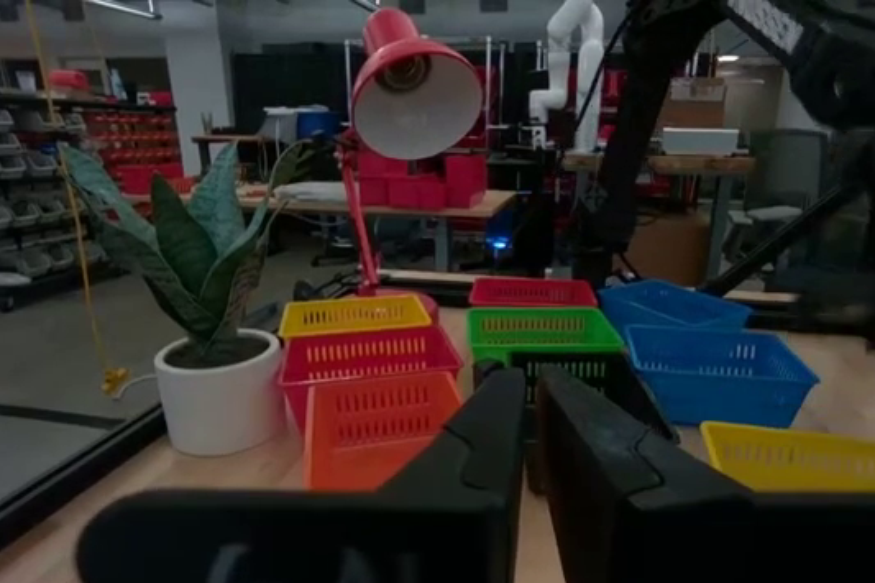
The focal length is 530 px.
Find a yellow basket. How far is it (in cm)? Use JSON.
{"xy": [352, 314], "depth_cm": 66.7}
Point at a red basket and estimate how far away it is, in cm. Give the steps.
Position in the image: (521, 293)
Endpoints: (471, 292), (593, 292)
Size in the image = 593 - 471 = 122 px
True size ≈ 16.4 cm
Depth = focal length × true size / size in the image = 530 × 16.4 / 122 = 71.2 cm
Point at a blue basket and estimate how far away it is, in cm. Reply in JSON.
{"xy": [746, 380], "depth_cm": 46.9}
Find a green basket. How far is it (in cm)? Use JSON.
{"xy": [509, 330], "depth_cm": 65.9}
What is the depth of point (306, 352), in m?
0.550
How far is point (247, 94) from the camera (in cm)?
444.4
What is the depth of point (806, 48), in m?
0.399
